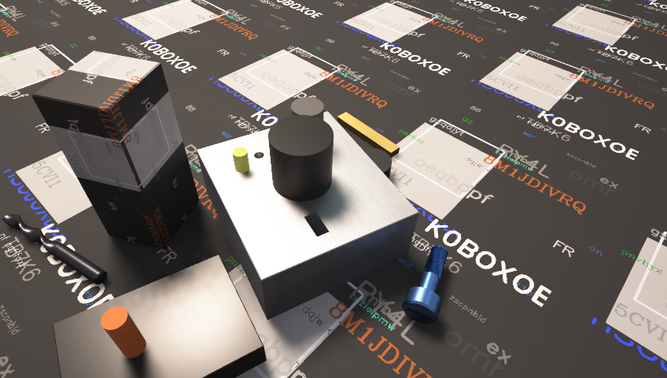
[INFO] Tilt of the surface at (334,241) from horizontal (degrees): 0
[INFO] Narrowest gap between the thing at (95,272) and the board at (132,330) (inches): 1.1
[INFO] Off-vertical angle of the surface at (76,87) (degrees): 90
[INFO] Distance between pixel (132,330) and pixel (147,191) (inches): 3.4
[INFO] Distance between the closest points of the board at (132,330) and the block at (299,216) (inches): 0.4
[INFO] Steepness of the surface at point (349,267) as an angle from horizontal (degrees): 90
